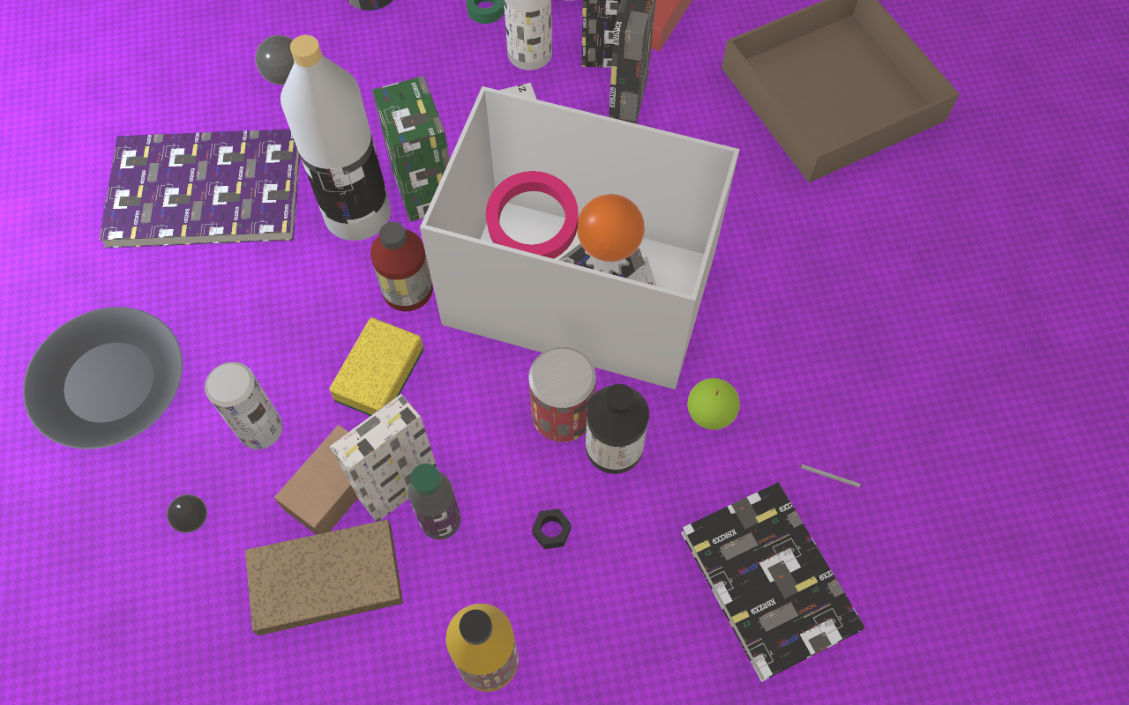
distance camera the box @ <413, 142> Answer: 1.24 metres.
What distance is there between the point at <764, 537> and the box @ <413, 142>? Answer: 0.61 metres.
which of the can @ <243, 404> and the point at <656, 66> does the camera see from farther away Answer: The point at <656, 66>.
The can @ <243, 404> is how far from the book @ <771, 581>? Answer: 0.60 metres.
Estimate the camera's range to the book @ <771, 581>. Answer: 1.14 metres.
Does the point at <166, 213> lie farther from the camera than the point at <764, 537>? Return a boolean. Answer: True
Find the depth of the point at <160, 573>. Answer: 1.17 metres.
Which is nearer in depth, the point at <923, 208> or the point at <643, 538>? Answer: The point at <643, 538>.
